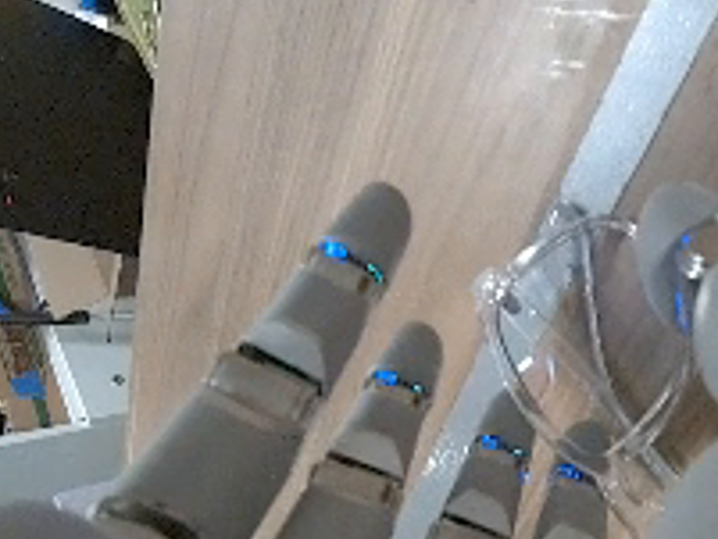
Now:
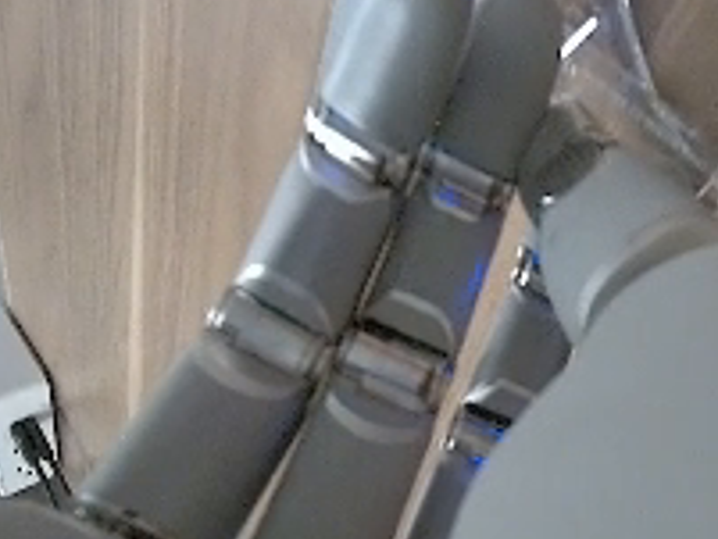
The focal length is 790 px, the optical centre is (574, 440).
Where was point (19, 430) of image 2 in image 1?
out of view
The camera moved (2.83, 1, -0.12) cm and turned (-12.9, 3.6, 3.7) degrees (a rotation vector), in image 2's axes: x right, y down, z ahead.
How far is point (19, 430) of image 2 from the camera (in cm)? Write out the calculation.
In image 1: out of view, so can't triangulate
Estimated depth ≈ 56.8 cm
